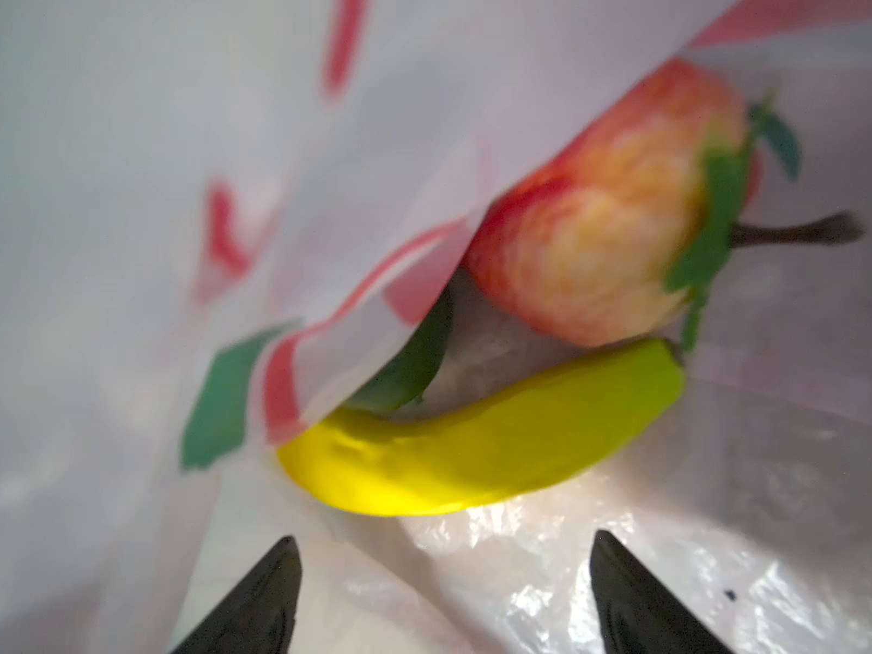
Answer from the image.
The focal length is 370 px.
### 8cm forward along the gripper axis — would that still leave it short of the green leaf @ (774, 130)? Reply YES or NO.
NO

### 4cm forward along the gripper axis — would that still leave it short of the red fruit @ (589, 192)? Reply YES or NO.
NO

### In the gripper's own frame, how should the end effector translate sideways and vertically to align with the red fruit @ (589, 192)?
right: 3.4cm / up: 7.8cm

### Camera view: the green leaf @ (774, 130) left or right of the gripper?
right

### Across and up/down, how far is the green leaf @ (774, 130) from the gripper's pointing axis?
right: 8.3cm / up: 9.0cm

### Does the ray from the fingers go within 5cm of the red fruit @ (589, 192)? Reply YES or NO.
NO

